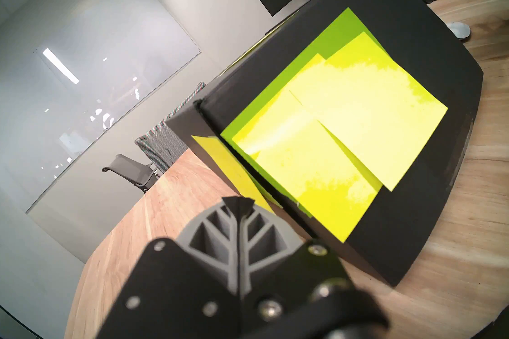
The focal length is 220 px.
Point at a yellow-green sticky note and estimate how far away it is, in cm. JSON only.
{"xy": [368, 101], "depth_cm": 12.1}
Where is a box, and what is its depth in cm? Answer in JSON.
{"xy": [388, 237], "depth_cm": 11.0}
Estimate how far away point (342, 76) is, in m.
0.126
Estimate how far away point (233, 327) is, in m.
0.049
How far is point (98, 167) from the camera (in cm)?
230.6
